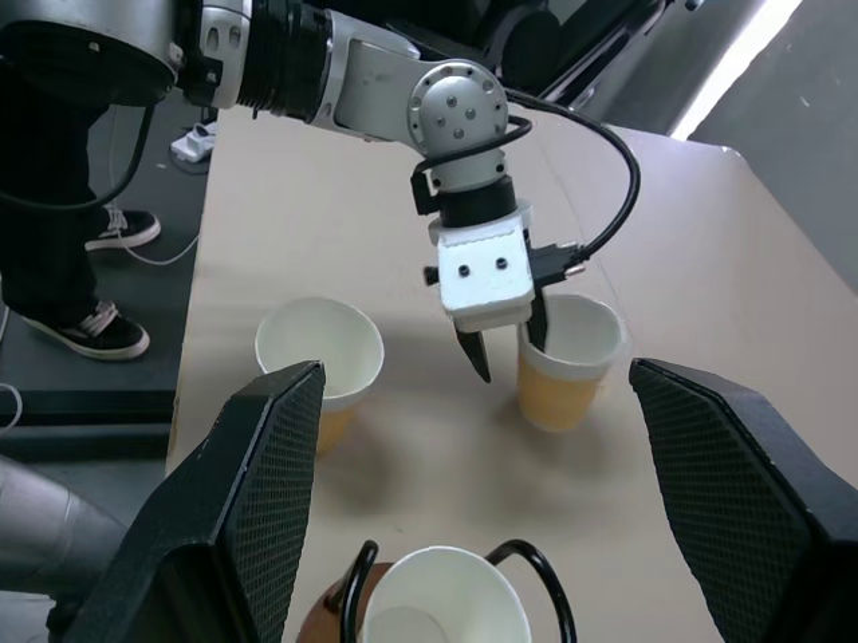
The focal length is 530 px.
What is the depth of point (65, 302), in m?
1.03
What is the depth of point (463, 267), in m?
0.28
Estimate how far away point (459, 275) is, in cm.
27.8
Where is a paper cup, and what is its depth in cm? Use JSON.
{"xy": [329, 331], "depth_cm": 33.6}
